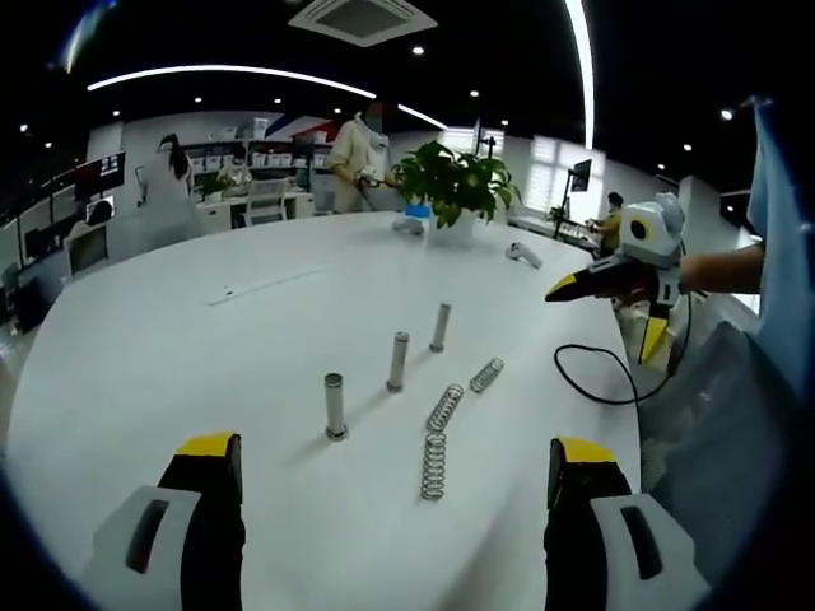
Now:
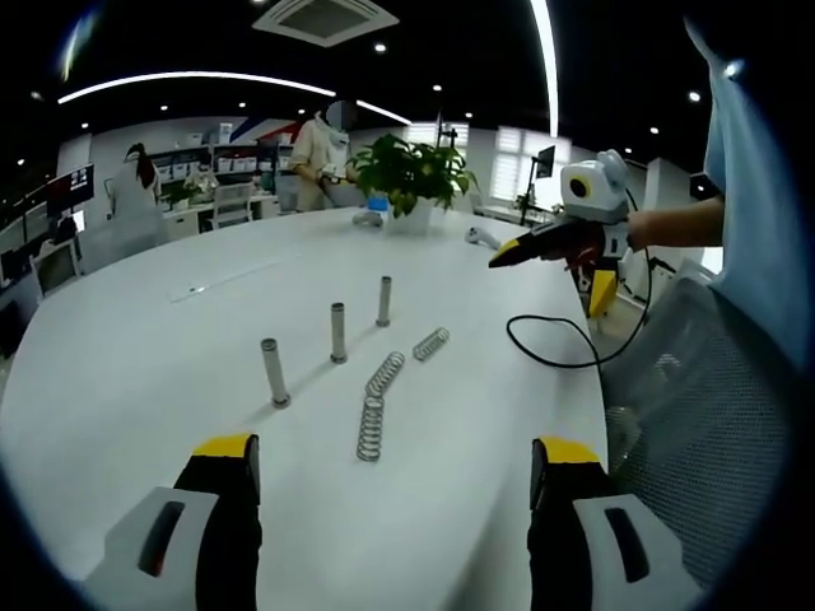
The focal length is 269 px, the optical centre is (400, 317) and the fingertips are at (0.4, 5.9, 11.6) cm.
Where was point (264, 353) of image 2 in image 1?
[327, 388]
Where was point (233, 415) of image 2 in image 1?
[283, 443]
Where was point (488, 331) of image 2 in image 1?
[537, 361]
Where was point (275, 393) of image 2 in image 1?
[331, 424]
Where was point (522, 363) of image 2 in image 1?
[570, 397]
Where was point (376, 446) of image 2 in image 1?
[439, 485]
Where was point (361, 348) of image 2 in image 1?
[417, 376]
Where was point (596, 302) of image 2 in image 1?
[648, 350]
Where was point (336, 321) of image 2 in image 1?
[399, 351]
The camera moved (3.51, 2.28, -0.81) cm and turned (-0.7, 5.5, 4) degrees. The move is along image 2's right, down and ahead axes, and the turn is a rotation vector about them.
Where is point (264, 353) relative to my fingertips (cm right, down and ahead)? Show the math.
Same point in image 1: (327, 388)
Lens distortion: too large to triangulate
Depth ≈ 16.5 cm
Right of the camera ≈ -9.2 cm
Down from the camera ≈ 2.4 cm
Offset = (right, down, depth) − fingertips = (-9.2, 2.4, 16.5) − (0.4, 5.9, 11.6) = (-9.6, -3.5, 4.9) cm
Between the fingers? no
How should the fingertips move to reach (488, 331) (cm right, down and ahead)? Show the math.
Same point in image 1: (537, 361)
Lens distortion: too large to triangulate
Depth ≈ 32.7 cm
Right of the camera ≈ 11.1 cm
Down from the camera ≈ 1.7 cm
Offset = (right, down, depth) − fingertips = (11.1, 1.7, 32.7) − (0.4, 5.9, 11.6) = (10.7, -4.2, 21.1) cm
Between the fingers? no
